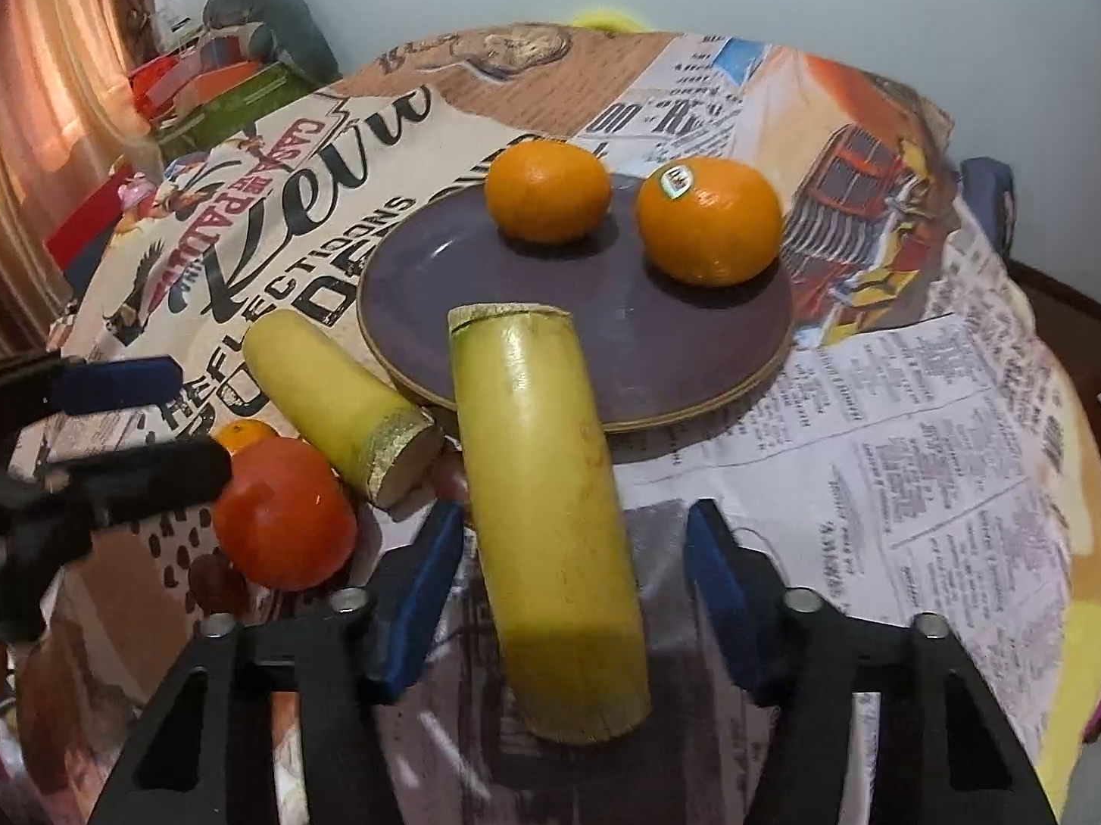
Q: For the stickered orange located at (709, 216) to have a larger x coordinate than the cut yellow stalk located at (537, 459), which way must the x-axis increase across the image: right or left?
A: right
Q: Seen from in front of a backlit sign showing this photo, does the cut yellow stalk located at (537, 459) appear to the right or left of the stickered orange located at (709, 216)?
A: left
